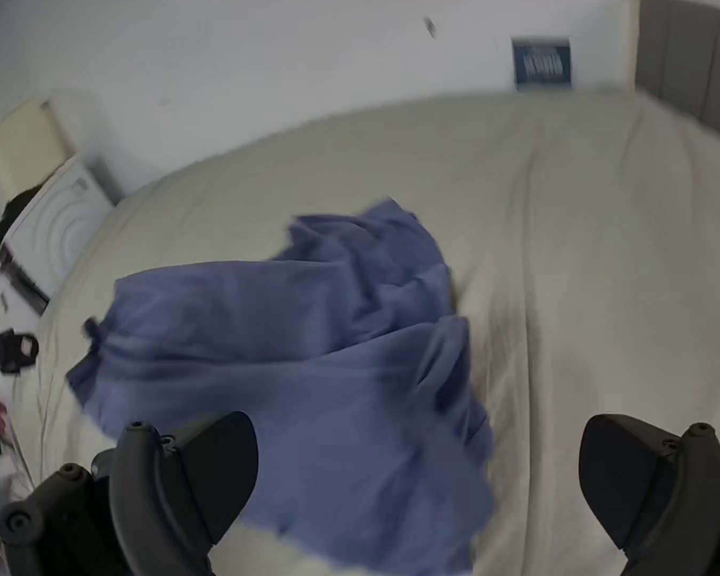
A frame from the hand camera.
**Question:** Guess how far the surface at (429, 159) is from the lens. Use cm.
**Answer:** 43

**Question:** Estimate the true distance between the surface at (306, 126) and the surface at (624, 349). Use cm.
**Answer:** 84

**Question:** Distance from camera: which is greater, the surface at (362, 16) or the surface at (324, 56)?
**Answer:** surface at (324, 56)

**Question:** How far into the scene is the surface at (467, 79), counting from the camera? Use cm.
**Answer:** 68

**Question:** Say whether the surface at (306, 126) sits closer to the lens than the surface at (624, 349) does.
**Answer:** no

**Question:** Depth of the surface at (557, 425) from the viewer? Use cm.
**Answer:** 17

